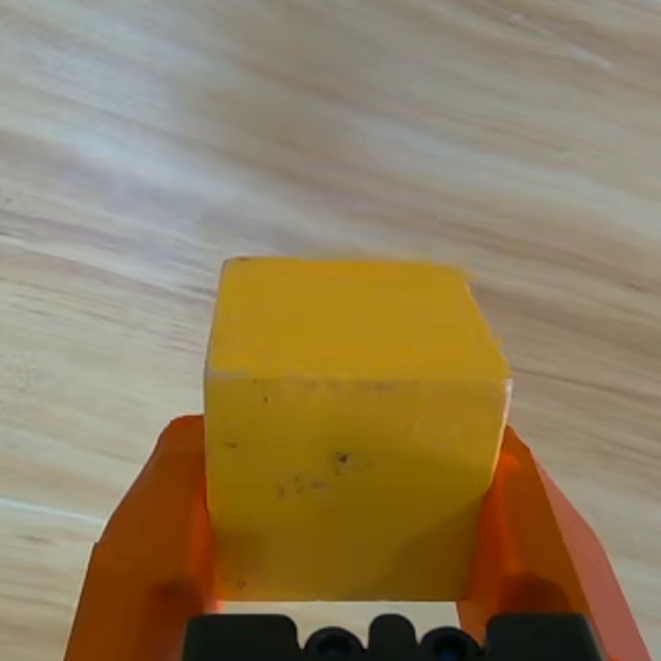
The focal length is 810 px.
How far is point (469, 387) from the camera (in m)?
0.107
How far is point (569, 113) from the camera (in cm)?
23.0
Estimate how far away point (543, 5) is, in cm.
21.5
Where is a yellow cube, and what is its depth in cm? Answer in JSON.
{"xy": [357, 377], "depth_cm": 10.6}
